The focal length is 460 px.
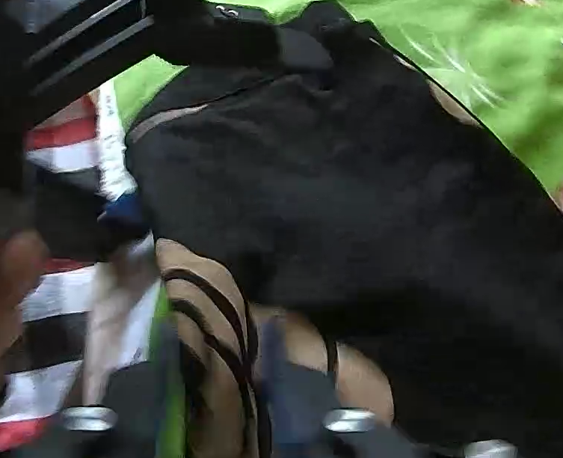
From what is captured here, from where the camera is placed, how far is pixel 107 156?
24.7cm

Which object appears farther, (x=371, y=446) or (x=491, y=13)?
(x=491, y=13)

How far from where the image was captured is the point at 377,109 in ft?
0.700

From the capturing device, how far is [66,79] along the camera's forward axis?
0.398ft

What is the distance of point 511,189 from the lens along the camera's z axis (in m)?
0.182

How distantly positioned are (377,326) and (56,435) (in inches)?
4.48

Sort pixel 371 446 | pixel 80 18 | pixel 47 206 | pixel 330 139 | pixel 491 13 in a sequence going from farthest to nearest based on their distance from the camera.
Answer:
pixel 491 13, pixel 330 139, pixel 47 206, pixel 80 18, pixel 371 446

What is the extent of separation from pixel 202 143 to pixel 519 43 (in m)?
0.204

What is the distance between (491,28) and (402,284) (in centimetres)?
19.6

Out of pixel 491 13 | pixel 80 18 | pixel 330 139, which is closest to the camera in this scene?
pixel 80 18

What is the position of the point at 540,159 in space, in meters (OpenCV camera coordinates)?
(0.128, -0.033, 0.200)

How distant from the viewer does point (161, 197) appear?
183mm

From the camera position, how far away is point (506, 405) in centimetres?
13.8

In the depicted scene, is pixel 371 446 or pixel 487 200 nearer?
pixel 371 446

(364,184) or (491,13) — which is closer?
(364,184)

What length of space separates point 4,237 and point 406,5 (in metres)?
0.267

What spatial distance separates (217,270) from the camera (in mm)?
158

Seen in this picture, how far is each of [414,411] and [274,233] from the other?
0.084 m

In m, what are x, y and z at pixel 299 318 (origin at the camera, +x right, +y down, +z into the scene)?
(0.007, 0.031, 0.161)

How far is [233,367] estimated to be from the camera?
5.32 inches

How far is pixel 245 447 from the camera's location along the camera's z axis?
127 mm

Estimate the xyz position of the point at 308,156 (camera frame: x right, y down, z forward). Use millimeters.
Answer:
(12, -32, 203)

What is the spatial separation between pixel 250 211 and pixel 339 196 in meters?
0.036
